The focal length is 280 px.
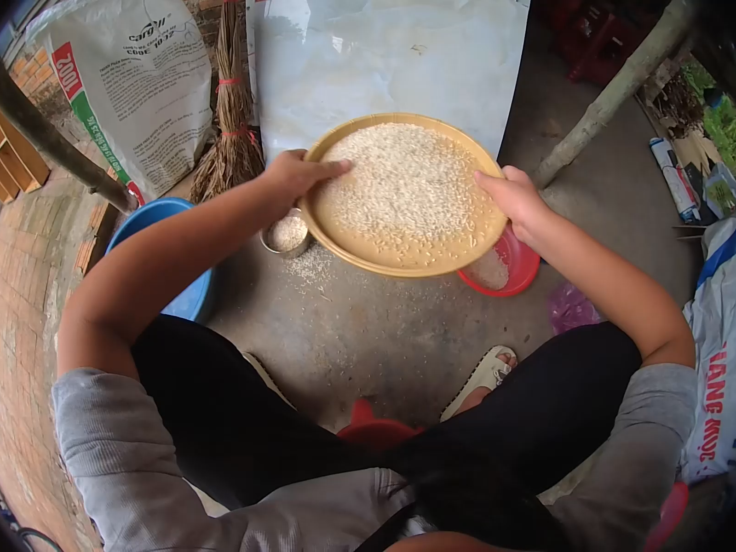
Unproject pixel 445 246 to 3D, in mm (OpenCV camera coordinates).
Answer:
(87, -34, 313)

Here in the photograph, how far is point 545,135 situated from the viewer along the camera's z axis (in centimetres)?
83.1

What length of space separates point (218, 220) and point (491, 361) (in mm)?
622

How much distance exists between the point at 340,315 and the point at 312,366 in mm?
141

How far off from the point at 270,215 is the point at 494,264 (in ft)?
1.96

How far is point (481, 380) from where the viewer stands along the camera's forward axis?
59.0 cm

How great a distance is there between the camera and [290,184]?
29.5 centimetres

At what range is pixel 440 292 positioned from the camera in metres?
0.69

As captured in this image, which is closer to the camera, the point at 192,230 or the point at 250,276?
the point at 192,230

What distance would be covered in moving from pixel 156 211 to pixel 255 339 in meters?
0.43

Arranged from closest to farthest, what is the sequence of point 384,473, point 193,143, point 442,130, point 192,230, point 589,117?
point 192,230
point 384,473
point 442,130
point 589,117
point 193,143

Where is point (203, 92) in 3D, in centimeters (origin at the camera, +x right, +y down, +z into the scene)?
(-45.5, -51.1, 56.8)

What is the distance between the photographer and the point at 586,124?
0.50m

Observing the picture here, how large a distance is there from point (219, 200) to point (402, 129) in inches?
11.26

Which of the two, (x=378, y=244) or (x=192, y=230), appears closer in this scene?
(x=192, y=230)

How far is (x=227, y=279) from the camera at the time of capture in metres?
0.67

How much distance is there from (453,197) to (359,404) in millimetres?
496

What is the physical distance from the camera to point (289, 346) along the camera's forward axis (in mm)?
654

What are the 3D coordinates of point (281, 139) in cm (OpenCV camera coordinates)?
(-21.8, -34.7, 63.6)

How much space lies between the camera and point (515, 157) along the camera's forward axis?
834 mm

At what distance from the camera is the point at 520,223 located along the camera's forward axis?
0.930 feet

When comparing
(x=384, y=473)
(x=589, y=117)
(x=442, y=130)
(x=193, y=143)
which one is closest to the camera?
(x=384, y=473)

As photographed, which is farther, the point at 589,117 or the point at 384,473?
the point at 589,117
